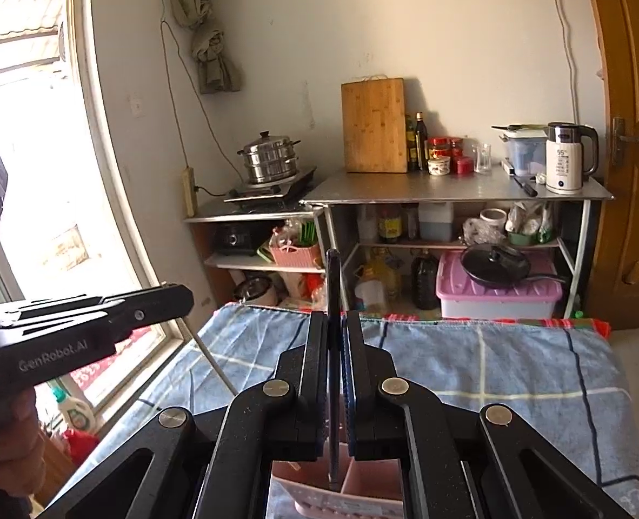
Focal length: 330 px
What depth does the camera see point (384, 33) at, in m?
1.248

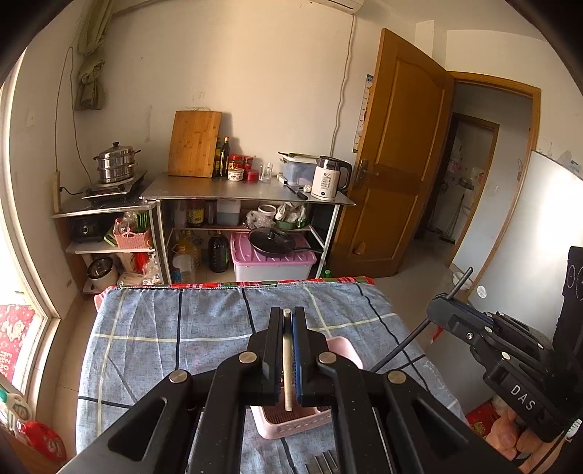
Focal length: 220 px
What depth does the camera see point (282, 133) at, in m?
1.371

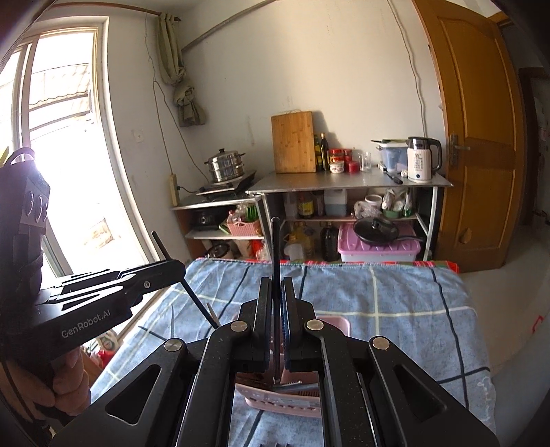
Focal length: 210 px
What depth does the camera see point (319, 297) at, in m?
0.437

